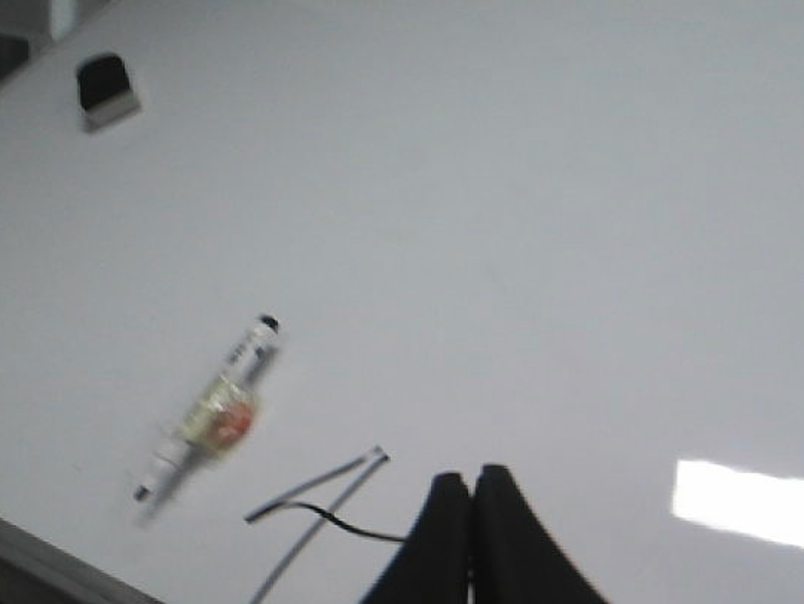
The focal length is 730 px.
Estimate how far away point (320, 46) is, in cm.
71.4
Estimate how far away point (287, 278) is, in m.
0.511
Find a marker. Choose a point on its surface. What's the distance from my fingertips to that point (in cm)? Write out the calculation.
Where the fingertips would meet: pixel (478, 524), depth: about 11.7 cm
Marker: pixel (219, 420), depth: about 42.4 cm
Ahead = object depth - fingertip depth = 42.4 - 11.7 = 30.7 cm
Right of the fingertips: about -14.9 cm
Down from the fingertips: about 2.2 cm
Straight-line distance = sqrt(ahead^2 + right^2 + down^2) = sqrt(30.7^2 + (-14.9)^2 + 2.2^2) = 34.2 cm
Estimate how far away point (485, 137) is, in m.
0.547
